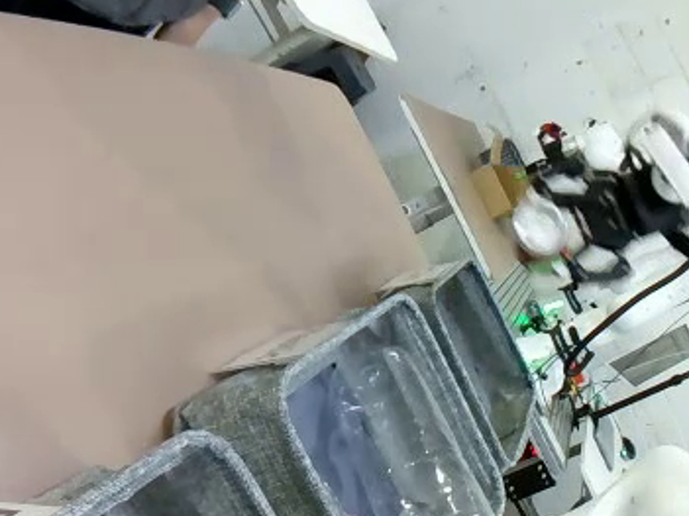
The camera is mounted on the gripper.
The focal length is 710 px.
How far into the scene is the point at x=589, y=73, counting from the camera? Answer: That's 139.0 inches.
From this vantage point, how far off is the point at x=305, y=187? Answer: It's 31.5 inches away.
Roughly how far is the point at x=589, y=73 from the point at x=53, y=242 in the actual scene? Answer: approx 140.9 inches
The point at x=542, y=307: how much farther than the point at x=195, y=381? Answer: The point at x=542, y=307 sits 82.8 inches further back.
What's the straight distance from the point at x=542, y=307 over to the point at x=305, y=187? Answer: About 77.1 inches.
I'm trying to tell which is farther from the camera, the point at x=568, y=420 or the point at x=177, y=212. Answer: The point at x=568, y=420 is further.
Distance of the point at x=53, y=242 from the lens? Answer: Maybe 16.3 inches.
